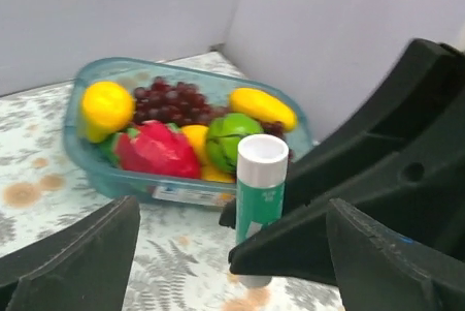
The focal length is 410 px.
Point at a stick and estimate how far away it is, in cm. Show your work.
Location: (261, 185)
Endpoints: (260, 228), (264, 134)
Apparent size = √((264 − 260)² + (228 − 134)²) = 94 px
Actual size ≈ 3.8 cm
Depth = focal length × actual size ÷ apparent size = 410 × 3.8 ÷ 94 = 16.6 cm
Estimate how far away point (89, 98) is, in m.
0.543
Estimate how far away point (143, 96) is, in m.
0.620
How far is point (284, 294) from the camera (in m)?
0.531
